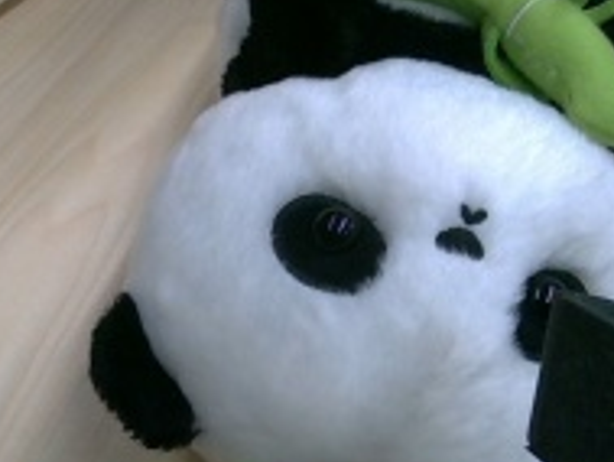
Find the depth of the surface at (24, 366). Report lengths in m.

Around 0.225 m.

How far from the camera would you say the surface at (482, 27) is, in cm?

Close to 19.8 cm.

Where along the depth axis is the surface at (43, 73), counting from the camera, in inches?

Maybe 12.2 in.

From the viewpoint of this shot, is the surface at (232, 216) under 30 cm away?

yes

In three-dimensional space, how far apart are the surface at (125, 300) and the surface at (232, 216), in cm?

Around 3.7 cm, point to point.

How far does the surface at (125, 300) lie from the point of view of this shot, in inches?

Close to 6.8 in.

